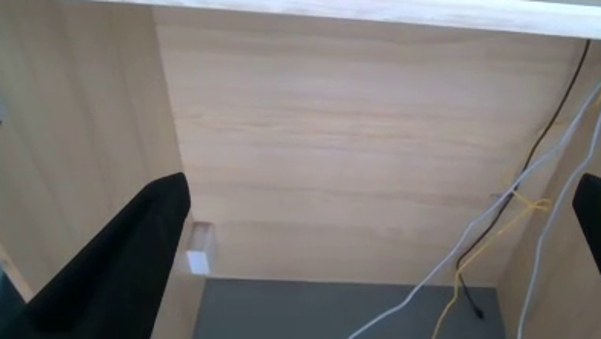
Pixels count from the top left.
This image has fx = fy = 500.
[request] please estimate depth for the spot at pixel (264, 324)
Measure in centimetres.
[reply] 115.4
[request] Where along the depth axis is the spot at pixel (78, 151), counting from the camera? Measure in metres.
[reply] 0.545
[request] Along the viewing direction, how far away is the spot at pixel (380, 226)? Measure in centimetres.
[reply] 107.1
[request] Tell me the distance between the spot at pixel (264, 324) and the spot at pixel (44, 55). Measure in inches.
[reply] 32.6
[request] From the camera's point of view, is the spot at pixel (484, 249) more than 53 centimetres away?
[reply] Yes.
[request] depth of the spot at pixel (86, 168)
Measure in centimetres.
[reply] 56.7
